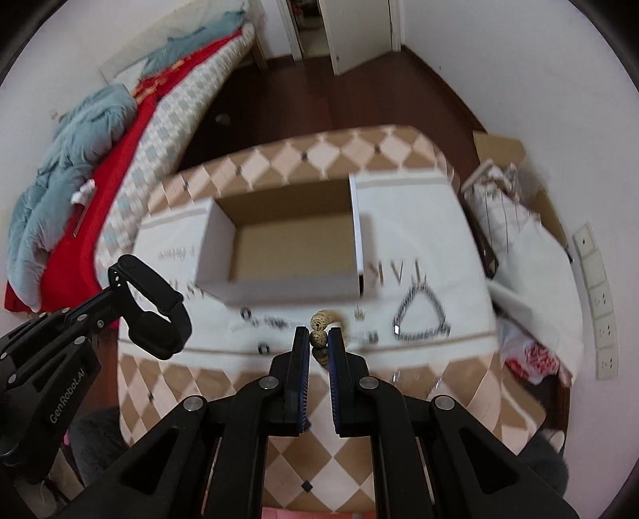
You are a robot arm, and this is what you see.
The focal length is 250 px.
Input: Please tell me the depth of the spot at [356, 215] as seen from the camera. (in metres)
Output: Maybe 0.241 metres.
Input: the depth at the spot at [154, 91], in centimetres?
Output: I'd estimate 80.0 centimetres.
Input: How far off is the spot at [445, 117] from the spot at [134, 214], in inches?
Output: It's about 56.5 inches.
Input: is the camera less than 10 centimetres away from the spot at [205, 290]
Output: No.
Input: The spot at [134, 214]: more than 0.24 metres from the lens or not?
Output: Yes.
